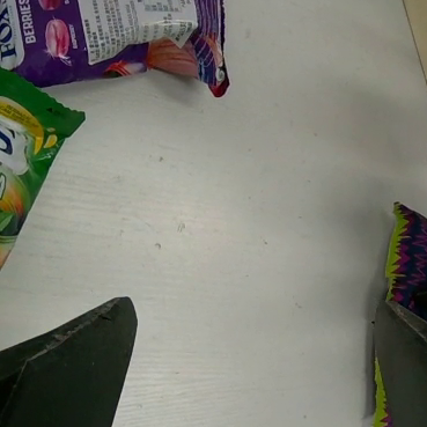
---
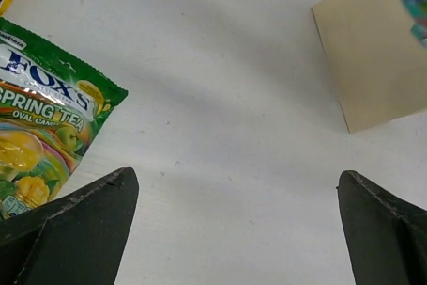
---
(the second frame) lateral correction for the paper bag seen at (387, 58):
Right
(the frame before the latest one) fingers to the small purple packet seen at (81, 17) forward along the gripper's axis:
155 mm
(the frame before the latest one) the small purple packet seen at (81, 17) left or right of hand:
Left
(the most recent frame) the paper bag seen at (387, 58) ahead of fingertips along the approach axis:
309 mm
